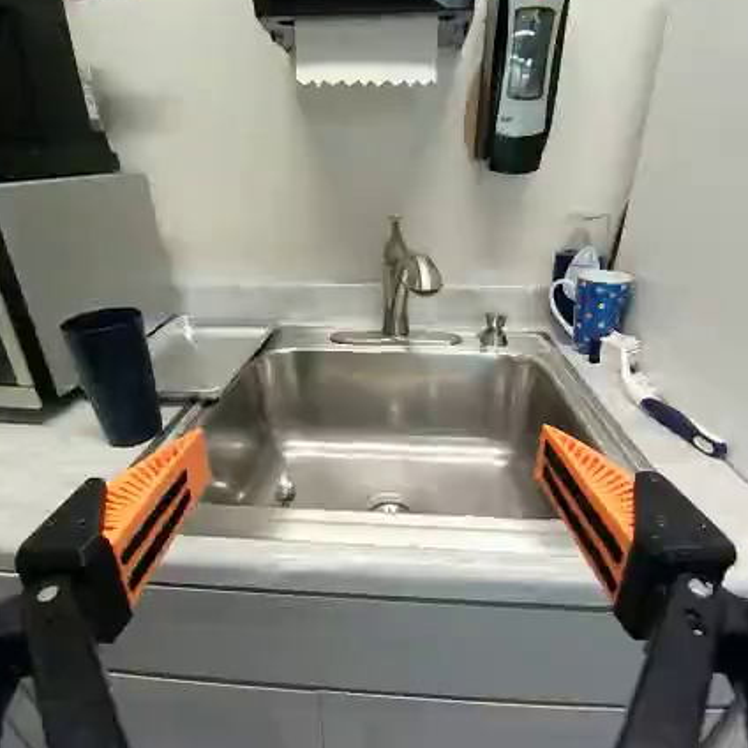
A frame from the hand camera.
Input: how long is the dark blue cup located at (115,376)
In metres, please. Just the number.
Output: 0.186
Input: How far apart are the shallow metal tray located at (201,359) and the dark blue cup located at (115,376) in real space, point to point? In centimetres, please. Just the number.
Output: 26.4
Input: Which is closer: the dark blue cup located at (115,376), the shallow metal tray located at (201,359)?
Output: dark blue cup
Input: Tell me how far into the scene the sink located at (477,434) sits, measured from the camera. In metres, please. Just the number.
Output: 0.832
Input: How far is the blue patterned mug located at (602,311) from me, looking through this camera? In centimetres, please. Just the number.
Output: 73.0
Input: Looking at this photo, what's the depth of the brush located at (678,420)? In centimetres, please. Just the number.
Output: 55.1
